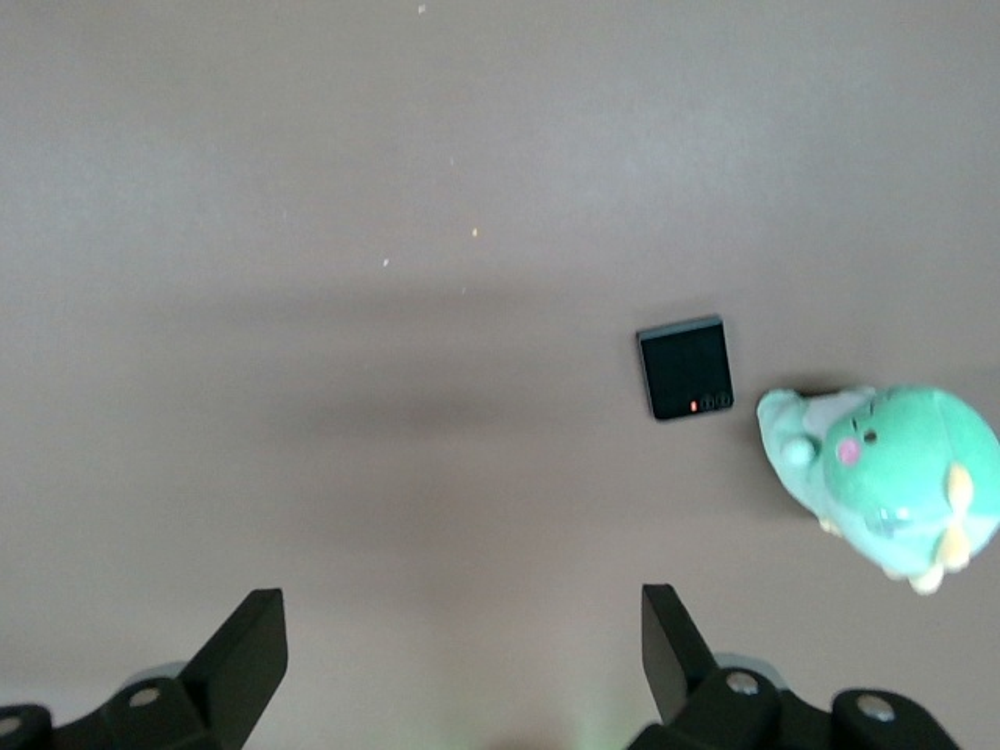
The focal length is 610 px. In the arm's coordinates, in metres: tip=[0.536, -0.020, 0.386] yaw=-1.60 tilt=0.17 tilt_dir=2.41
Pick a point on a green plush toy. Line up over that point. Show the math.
Green plush toy: pixel (894, 467)
Where the gripper would land: (535, 340)
Error right in the image ≈ 0.226 m
Error up in the image ≈ -0.046 m
Image right, in the arm's axes = (cos(yaw), sin(yaw)) = (cos(-1.60), sin(-1.60)) = (-0.029, -1.000)
Image up, in the arm's axes = (-sin(yaw), cos(yaw)) = (1.000, -0.029)
Move = error right * image right + error up * image up = 0.226 * (-0.029, -1.000) + (-0.046) * (1.000, -0.029) = (-0.053, -0.225) m
New position = tip + move = (0.536, -0.020) + (-0.053, -0.225) = (0.483, -0.245) m
Distance to move = sqrt((-0.053)^2 + (-0.225)^2) = 0.231 m
Lined up before moving (within 0.02 m)? 0.231 >= 0.02, so no
